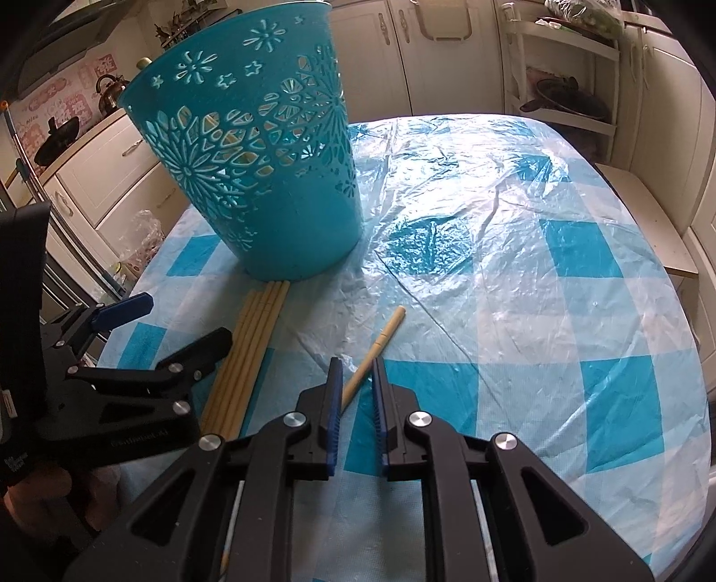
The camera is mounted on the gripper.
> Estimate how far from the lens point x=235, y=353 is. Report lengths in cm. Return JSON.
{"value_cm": 15.4}
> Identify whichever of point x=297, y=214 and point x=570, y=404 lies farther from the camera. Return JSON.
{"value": "point x=297, y=214"}
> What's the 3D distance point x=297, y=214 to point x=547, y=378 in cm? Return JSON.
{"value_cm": 15.5}
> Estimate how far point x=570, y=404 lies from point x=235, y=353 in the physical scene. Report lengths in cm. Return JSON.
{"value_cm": 18.5}
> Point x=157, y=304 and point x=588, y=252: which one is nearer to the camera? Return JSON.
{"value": "point x=588, y=252"}
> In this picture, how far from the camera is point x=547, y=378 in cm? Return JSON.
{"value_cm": 10.6}
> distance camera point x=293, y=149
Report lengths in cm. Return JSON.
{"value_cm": 11.4}
